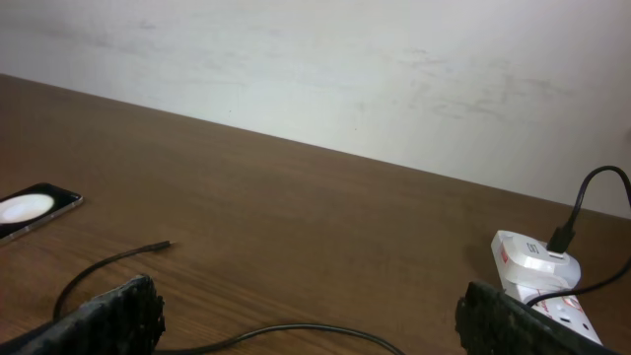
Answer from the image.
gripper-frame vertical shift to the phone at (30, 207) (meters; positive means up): -0.114
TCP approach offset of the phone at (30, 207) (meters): 0.245
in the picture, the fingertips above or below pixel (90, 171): below
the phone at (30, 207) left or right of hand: left
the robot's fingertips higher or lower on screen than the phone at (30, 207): lower
